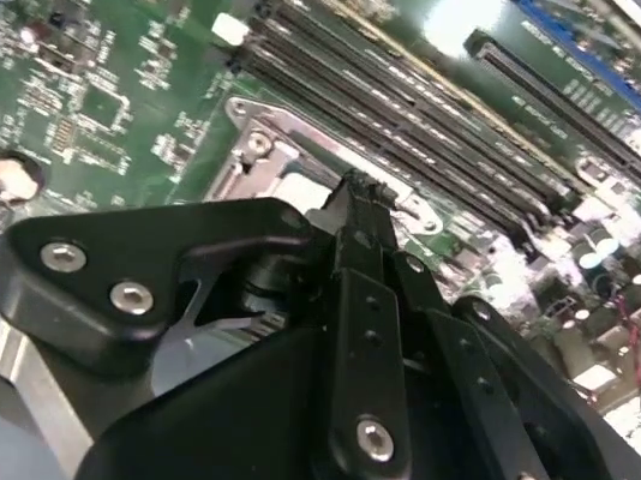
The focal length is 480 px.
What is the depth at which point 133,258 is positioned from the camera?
0.256 feet

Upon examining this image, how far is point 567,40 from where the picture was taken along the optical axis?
15.3 centimetres

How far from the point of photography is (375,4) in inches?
6.17

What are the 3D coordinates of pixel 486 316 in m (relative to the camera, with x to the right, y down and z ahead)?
(0.041, 0.019, 0.116)

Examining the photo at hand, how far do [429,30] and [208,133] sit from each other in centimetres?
9.0

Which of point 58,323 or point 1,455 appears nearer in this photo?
point 58,323

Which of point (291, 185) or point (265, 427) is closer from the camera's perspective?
point (265, 427)

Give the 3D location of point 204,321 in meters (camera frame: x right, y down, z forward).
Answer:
(-0.025, 0.017, 0.102)

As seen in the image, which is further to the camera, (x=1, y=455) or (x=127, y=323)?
(x=1, y=455)

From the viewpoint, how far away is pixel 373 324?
3.38 inches

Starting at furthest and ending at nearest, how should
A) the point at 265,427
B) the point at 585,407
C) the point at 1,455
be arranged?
the point at 1,455 → the point at 585,407 → the point at 265,427

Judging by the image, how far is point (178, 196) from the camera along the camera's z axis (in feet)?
0.672

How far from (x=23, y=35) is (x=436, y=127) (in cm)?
14.7

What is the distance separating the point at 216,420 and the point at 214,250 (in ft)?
0.118

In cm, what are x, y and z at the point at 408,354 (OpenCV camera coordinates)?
(1.8, 2.4, 9.9)

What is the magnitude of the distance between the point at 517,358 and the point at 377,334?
40mm

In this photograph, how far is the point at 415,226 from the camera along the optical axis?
20.5 centimetres

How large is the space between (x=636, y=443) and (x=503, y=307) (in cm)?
7.8

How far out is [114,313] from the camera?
2.65 inches

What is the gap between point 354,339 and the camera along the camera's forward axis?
0.080 metres

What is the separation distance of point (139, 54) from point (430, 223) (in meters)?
0.132

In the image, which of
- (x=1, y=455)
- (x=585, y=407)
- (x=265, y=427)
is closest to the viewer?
(x=265, y=427)

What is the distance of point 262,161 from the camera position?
0.608 ft
